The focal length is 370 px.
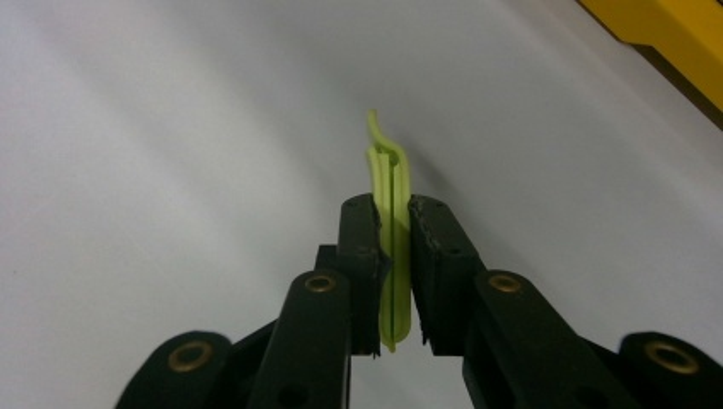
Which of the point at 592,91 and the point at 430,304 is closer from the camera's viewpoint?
the point at 430,304

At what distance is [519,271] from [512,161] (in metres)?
0.045

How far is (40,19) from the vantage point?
155 millimetres

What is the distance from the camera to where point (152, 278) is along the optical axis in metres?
0.145

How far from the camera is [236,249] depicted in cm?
14.7

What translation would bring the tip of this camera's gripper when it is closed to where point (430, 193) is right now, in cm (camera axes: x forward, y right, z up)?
(3.8, 1.9, 1.1)

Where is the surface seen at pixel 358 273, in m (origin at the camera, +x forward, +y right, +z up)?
(0.073, 0.000, -0.014)

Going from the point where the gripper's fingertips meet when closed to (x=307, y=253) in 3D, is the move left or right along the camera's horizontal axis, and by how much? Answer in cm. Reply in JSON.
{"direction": "left", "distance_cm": 3.0}

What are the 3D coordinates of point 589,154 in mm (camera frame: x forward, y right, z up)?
(153, 95, 21)

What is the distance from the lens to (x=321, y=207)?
0.489 ft

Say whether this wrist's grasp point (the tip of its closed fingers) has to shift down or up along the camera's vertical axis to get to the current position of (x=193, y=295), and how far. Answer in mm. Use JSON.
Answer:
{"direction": "down", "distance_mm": 29}

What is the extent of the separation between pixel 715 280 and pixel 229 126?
206 millimetres

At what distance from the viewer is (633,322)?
0.480ft

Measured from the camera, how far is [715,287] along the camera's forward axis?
5.84 inches

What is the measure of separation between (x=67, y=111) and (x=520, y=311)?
0.595 feet

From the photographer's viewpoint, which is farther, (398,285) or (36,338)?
(36,338)

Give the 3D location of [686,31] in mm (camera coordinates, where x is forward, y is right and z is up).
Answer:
(134, 118, 63)

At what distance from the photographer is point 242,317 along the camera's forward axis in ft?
0.472

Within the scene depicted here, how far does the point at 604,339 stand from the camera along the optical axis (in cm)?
14.6

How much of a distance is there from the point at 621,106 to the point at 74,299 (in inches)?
9.27

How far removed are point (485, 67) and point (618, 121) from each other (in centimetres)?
6.0

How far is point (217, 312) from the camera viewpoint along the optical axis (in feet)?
0.472

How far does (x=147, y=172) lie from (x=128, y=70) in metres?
0.045

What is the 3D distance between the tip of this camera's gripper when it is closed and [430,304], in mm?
40

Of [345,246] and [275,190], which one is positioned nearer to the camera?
[345,246]
